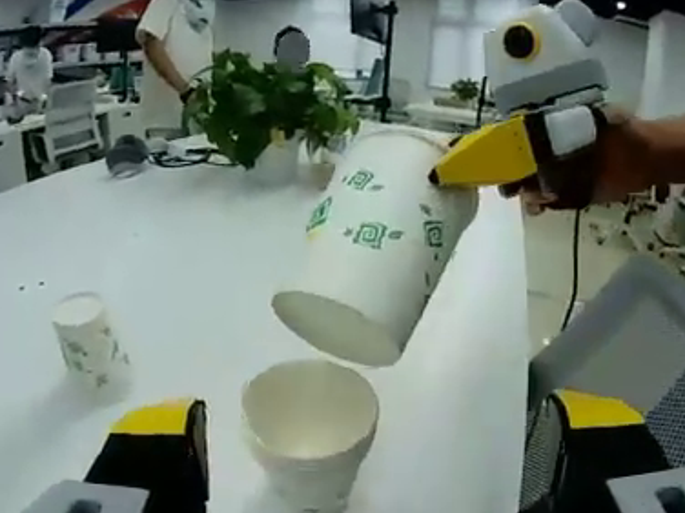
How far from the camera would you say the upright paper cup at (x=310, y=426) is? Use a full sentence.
The camera is separated from the upright paper cup at (x=310, y=426) by 184 millimeters.
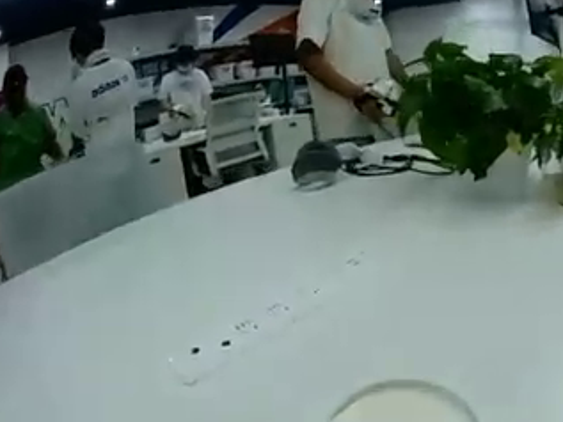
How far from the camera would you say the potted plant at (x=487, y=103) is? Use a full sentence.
The camera is separated from the potted plant at (x=487, y=103) by 511 millimeters.
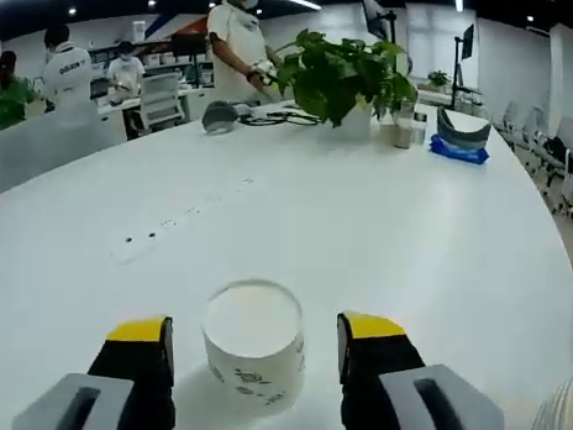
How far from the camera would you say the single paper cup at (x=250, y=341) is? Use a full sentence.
The camera is separated from the single paper cup at (x=250, y=341) by 114 millimeters.
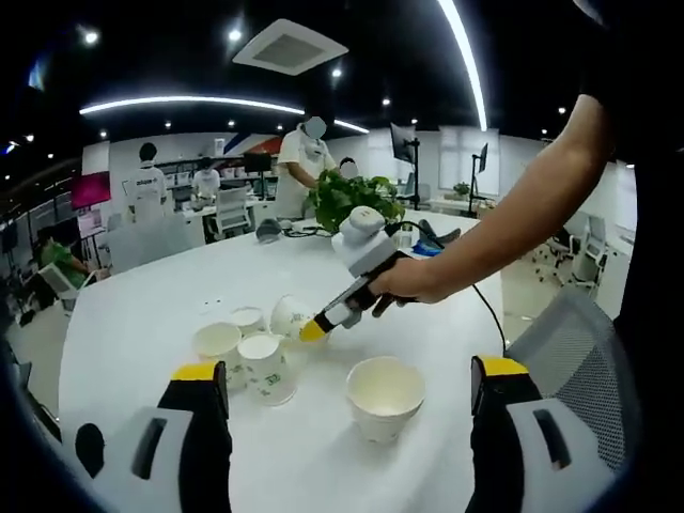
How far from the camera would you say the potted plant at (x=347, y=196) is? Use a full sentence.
The camera is separated from the potted plant at (x=347, y=196) by 777 millimeters.
